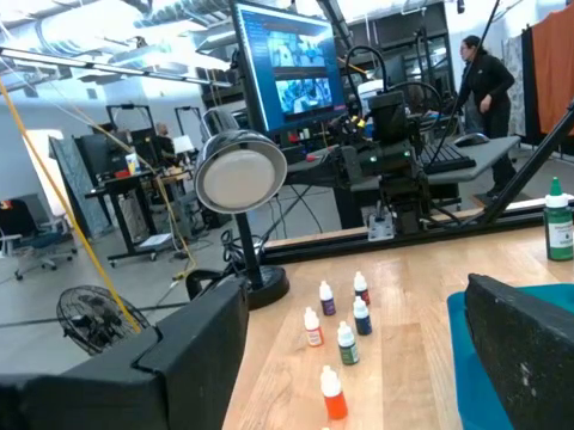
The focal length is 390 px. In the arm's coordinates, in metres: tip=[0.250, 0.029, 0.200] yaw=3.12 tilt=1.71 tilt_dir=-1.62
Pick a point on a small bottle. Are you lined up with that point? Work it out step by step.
Small bottle: at (329, 378)
Where the gripper would land if lowered vertically: below the image
Offset right in the image ≈ -0.037 m
Offset up in the image ≈ 0.219 m
Image right, in the arm's axes = (cos(yaw), sin(yaw)) = (cos(3.12), sin(3.12)) = (-1.000, 0.022)
Image up, in the arm's axes = (-sin(yaw), cos(yaw)) = (-0.022, -1.000)
Move = offset right × image right + offset up × image up = -0.037 × (-1.000, 0.022) + 0.219 × (-0.022, -1.000) = (0.032, -0.220) m
Goal = tip + move = (0.250, 0.029) + (0.032, -0.220) = (0.282, -0.191) m
Length of the move = √(0.032² + (-0.220)²) = 0.222 m
Lined up (within 0.02 m)? 0.222 ≥ 0.02, so no
